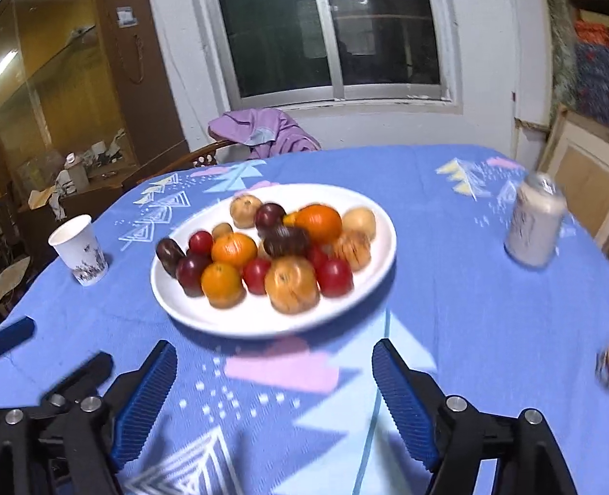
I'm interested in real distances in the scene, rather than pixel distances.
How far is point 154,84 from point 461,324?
58.16 inches

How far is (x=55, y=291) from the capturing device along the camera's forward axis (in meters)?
0.332

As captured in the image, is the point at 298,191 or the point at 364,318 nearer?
the point at 364,318

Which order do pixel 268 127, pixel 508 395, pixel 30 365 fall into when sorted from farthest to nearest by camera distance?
pixel 268 127
pixel 30 365
pixel 508 395

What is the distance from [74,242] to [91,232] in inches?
1.33

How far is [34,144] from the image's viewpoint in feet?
3.890

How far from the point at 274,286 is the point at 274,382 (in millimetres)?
77

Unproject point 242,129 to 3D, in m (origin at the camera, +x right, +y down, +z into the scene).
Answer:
(-0.238, -0.472, 1.108)

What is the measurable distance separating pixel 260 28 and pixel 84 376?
159.2cm

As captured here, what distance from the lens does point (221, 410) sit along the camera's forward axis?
0.618ft

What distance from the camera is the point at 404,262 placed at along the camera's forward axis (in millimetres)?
300

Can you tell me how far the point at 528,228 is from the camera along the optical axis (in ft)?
0.801

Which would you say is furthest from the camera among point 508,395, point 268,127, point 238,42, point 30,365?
point 238,42

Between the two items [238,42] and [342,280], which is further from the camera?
[238,42]

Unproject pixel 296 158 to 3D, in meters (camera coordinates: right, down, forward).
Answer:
(-0.013, -0.176, 0.571)

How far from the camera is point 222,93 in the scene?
1.335 metres

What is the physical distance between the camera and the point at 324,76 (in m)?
1.294

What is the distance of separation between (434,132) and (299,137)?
67.5 cm

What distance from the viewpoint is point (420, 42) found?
1092mm

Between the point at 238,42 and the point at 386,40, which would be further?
the point at 238,42

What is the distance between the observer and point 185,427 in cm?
17.7

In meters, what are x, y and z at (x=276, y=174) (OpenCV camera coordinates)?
(-0.049, -0.132, 0.526)

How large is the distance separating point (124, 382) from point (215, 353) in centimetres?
16.6
